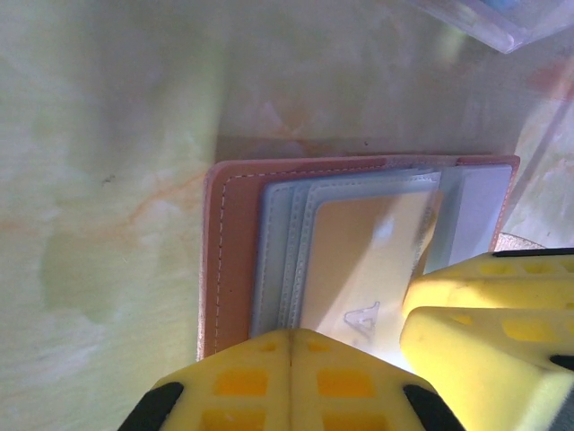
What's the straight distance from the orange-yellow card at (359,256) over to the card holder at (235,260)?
0.038 m.
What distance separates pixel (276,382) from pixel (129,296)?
0.035 m.
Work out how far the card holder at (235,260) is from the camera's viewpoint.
0.079 m.
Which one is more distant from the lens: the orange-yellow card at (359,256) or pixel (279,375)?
The orange-yellow card at (359,256).
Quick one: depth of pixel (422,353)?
0.097 m.
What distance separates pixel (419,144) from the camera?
0.122 m.
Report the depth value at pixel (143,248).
0.072 m.
